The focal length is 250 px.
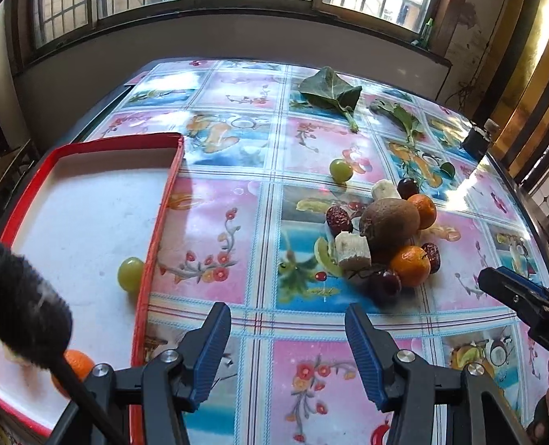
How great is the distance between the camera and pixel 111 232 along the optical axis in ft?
0.629

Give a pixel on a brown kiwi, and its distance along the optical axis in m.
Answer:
(390, 224), 0.185 m

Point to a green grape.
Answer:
(340, 170)

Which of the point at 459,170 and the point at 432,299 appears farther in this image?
the point at 459,170

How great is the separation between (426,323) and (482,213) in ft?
0.743

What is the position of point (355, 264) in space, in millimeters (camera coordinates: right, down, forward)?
(61, 31, 181)

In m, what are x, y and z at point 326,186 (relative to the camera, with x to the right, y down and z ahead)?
(0.053, -0.038, 0.254)

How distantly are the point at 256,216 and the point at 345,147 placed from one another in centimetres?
16.3

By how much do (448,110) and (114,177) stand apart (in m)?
0.683

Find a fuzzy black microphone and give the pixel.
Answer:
(18,293)

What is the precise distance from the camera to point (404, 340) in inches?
6.32

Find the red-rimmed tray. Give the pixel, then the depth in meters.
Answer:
(157, 228), 0.168 meters

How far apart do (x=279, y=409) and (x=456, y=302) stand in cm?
18.6

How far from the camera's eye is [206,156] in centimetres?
26.8

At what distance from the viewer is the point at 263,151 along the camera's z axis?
281 millimetres

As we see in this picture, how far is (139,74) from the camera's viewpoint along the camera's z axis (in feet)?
1.416

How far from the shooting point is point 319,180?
0.259 meters

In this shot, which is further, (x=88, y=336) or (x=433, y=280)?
(x=433, y=280)

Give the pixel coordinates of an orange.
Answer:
[77, 368]

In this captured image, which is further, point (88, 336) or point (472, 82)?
point (472, 82)

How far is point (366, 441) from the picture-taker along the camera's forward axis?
0.111 metres

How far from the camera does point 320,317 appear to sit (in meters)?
0.170
